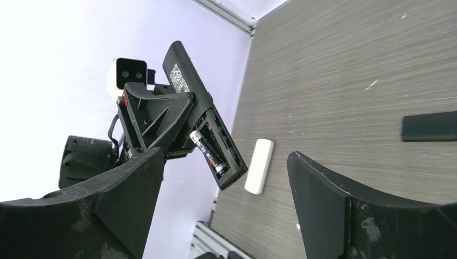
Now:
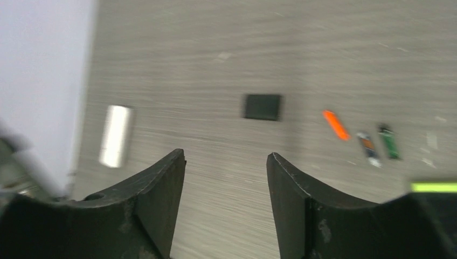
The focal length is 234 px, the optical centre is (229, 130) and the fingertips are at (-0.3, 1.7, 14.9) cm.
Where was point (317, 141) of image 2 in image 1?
out of view
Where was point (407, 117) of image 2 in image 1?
out of view
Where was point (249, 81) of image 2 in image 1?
[408, 103]
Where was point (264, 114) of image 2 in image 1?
[434, 134]
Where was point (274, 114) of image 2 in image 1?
[449, 133]
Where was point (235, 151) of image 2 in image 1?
[395, 178]
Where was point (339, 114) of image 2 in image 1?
out of view
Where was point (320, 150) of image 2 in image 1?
out of view
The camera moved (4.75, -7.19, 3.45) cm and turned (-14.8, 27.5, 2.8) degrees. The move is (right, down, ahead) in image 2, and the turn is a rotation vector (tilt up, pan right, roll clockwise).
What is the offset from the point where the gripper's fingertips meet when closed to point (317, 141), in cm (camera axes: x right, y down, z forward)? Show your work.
Same point in image 1: out of view, so can't triangulate
Depth by eye ≈ 32.0 cm
Right of the camera = (x - centre x) · depth / focal length = (317 - 229) · 32.0 / 234 = 12.0 cm
Down from the camera = (y - centre y) · depth / focal length = (141 - 130) · 32.0 / 234 = 1.5 cm
Offset = (right, down, depth) - fingertips = (12.0, 1.5, 32.0) - (-0.3, 1.7, 14.9) = (12.3, -0.2, 17.1) cm
Is that point where the fingertips would close? no
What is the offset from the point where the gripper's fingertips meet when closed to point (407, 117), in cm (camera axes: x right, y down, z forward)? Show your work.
Same point in image 1: out of view, so can't triangulate
Depth by eye ≈ 27.2 cm
Right of the camera ≈ 21.0 cm
Down from the camera ≈ -1.5 cm
Offset = (right, down, depth) - fingertips = (21.0, -1.5, 27.2) - (-0.3, 1.7, 14.9) = (21.3, -3.2, 12.3) cm
Is that point where the fingertips would close? no
